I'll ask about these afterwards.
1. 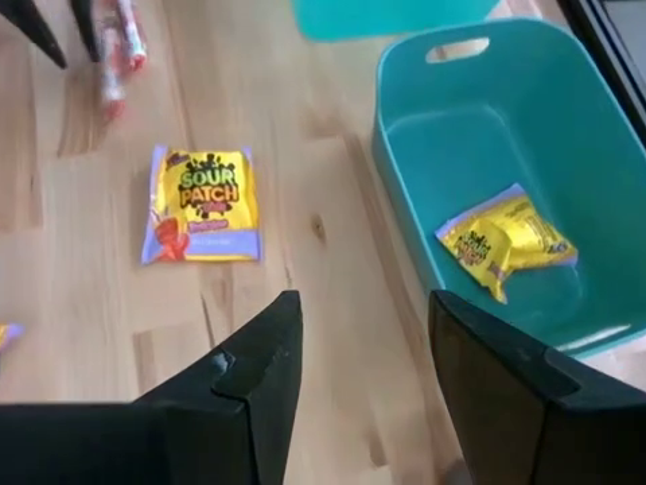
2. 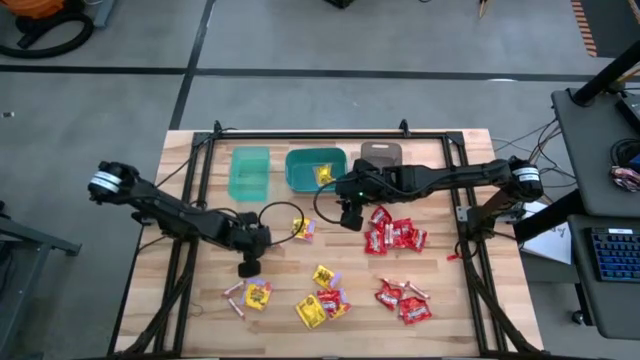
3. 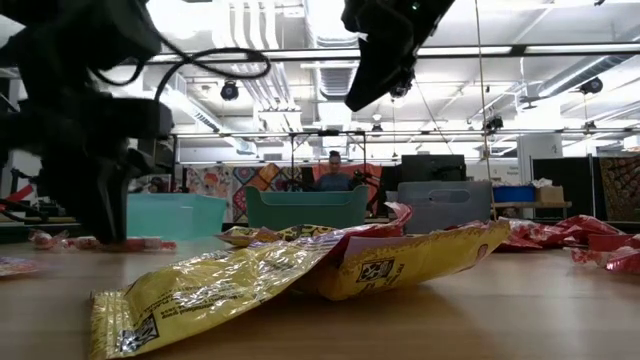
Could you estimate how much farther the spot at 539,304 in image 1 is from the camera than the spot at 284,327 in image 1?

21.3cm

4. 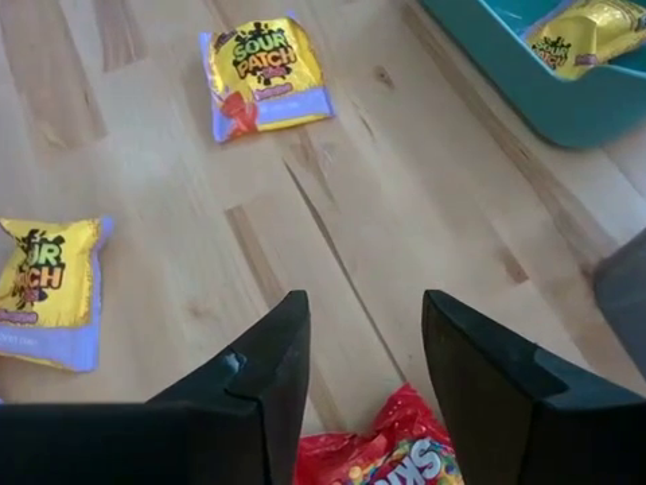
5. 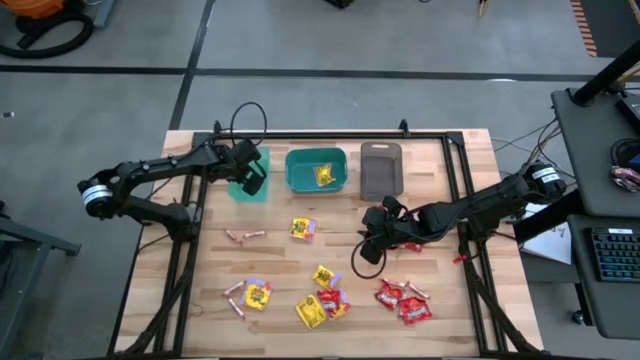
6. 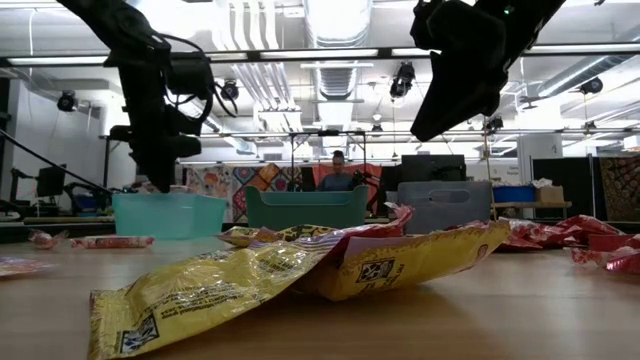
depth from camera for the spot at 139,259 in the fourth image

23.9cm

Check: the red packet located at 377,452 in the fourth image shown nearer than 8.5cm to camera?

No

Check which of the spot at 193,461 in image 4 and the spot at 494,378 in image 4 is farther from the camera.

The spot at 494,378 in image 4

